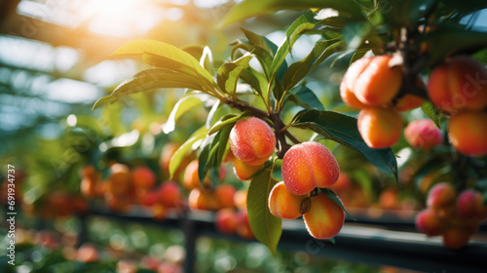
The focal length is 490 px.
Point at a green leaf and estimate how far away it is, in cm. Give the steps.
Pixel: (150, 84)
Opposite edges: (94, 102), (192, 77)
Size in pixels = √((192 - 94)² + (102 - 77)²) = 101 px
Actual size ≈ 10.8 cm
Distance = focal length · actual size / size in pixels = 490 · 10.8 / 101 = 52.4 cm
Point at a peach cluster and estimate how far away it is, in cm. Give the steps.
Pixel: (301, 187)
Opposite edges: (300, 143), (318, 238)
Size in pixels = √((318 - 300)² + (238 - 143)²) = 97 px
Actual size ≈ 9.8 cm
Distance = focal length · actual size / size in pixels = 490 · 9.8 / 97 = 49.5 cm
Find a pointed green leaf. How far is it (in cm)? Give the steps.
Pixel: (346, 136)
Opposite edges: (301, 111), (396, 166)
Size in pixels = √((396 - 301)² + (166 - 111)²) = 110 px
Actual size ≈ 11.5 cm
Distance = focal length · actual size / size in pixels = 490 · 11.5 / 110 = 51.2 cm
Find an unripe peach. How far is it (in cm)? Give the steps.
Pixel: (309, 168)
Opposite edges: (282, 174), (337, 162)
Size in pixels = √((337 - 282)² + (174 - 162)²) = 56 px
Actual size ≈ 5.6 cm
Distance = focal length · actual size / size in pixels = 490 · 5.6 / 56 = 49.0 cm
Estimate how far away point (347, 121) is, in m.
0.516
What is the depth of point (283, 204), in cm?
51.1
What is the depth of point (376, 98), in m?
0.403
